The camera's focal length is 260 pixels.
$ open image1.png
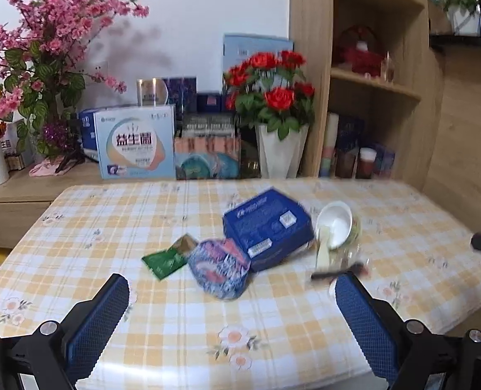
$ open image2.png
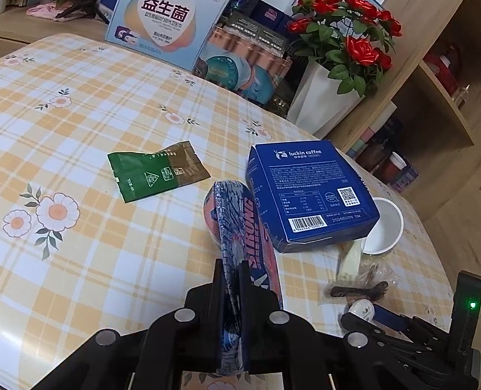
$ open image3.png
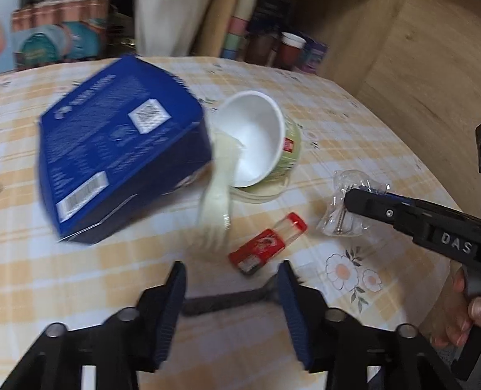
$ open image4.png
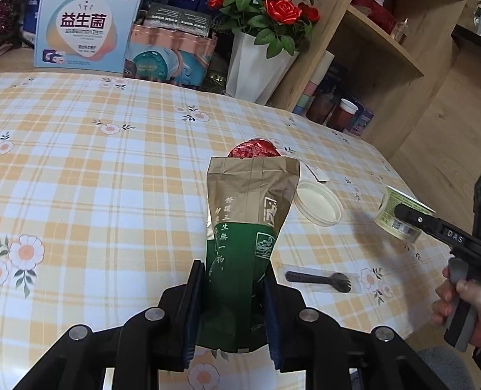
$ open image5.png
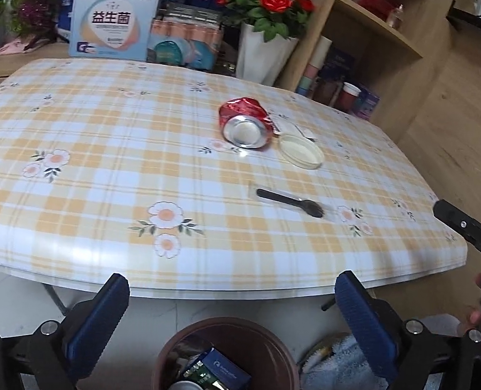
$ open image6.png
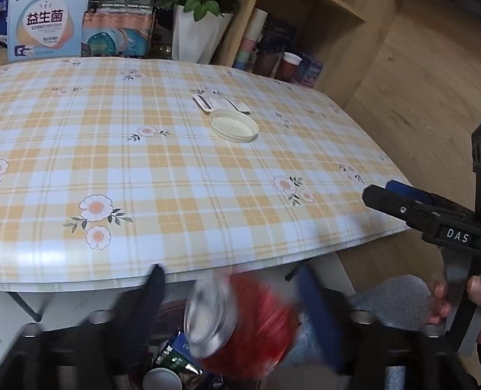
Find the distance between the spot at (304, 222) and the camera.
14 in
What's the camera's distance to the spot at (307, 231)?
14 in
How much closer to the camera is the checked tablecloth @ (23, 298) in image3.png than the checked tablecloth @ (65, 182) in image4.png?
5 in
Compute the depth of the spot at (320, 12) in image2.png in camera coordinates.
18 in
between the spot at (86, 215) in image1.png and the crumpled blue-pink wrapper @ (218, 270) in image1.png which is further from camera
The spot at (86, 215) in image1.png
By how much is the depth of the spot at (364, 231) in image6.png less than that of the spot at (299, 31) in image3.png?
12 in
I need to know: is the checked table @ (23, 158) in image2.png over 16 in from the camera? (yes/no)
No
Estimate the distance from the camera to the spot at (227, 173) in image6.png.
14 in
